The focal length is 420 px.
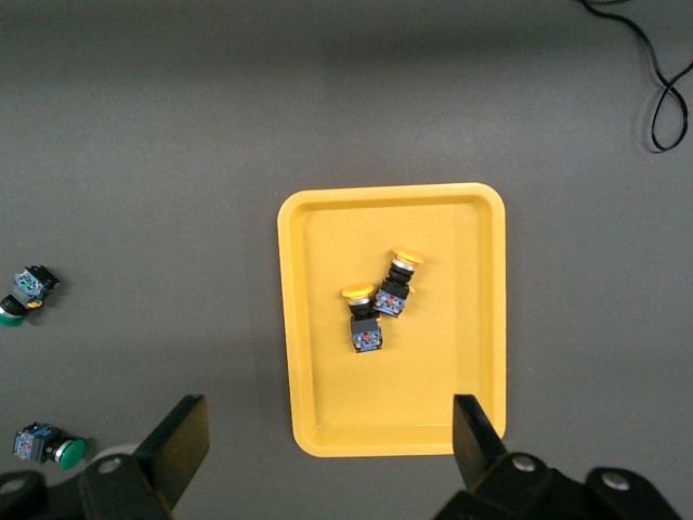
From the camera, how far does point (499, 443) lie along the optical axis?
0.12 metres

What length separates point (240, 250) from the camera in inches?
21.14

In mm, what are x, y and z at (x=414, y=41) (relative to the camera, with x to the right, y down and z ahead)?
(77, -261, 494)

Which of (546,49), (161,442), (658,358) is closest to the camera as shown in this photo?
(161,442)

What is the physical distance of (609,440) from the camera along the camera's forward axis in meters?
0.55

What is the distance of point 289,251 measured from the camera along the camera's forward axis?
19.71 inches

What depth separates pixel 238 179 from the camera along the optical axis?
1.722ft

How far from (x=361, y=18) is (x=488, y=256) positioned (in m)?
0.32

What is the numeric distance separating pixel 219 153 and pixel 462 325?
376 millimetres

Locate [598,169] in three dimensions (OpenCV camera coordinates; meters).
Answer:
(0.301, -0.111, 0.503)

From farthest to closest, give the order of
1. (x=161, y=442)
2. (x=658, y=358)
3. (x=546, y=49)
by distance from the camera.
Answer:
(x=658, y=358)
(x=546, y=49)
(x=161, y=442)

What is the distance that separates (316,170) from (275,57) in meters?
0.14

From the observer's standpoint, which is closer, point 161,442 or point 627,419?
point 161,442

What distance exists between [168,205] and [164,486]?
1.549ft

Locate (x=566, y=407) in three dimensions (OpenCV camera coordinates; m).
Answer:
(0.284, 0.191, 0.544)

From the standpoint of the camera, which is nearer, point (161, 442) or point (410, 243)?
point (161, 442)

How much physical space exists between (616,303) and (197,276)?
53.5 cm

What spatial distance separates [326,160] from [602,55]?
347 millimetres

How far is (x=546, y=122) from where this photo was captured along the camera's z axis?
1.636 feet

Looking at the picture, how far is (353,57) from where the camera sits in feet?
1.64

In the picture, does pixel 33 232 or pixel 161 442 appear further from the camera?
pixel 33 232

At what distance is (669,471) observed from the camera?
1.801 feet

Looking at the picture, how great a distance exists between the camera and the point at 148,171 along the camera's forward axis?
0.53 meters
